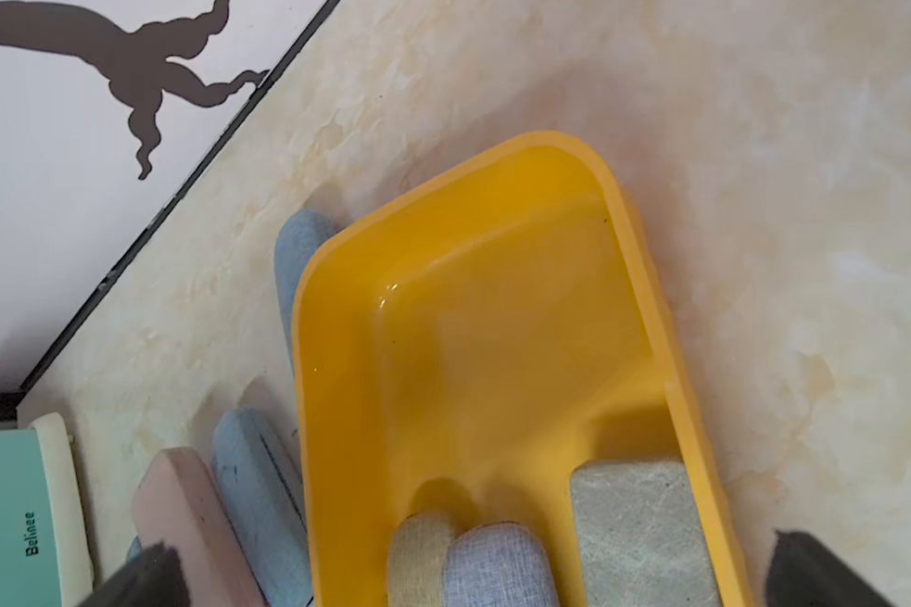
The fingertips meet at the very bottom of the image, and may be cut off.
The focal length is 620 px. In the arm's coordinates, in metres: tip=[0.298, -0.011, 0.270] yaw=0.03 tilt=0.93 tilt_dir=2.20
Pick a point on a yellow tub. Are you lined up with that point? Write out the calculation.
Yellow tub: pixel (490, 365)
Spot straight below the gripper: (817, 466)
Gap right in the image ~ -0.188 m
Gap up in the image ~ 0.051 m
Image right, in the arm's axes = (cos(yaw), sin(yaw)) = (cos(0.03), sin(0.03)) = (1.000, 0.030)
Image up, in the arm's axes = (-sin(yaw), cos(yaw)) = (-0.030, 1.000)
Move = gap right * image right + gap up * image up = -0.188 * (1.000, 0.030) + 0.051 * (-0.030, 1.000) = (-0.190, 0.045) m
New position = tip + move = (0.298, -0.011) + (-0.190, 0.045) = (0.108, 0.034) m
Length of the move = sqrt((-0.190)**2 + 0.045**2) = 0.195 m
Lined up (within 0.02 m)? 0.195 >= 0.02, so no
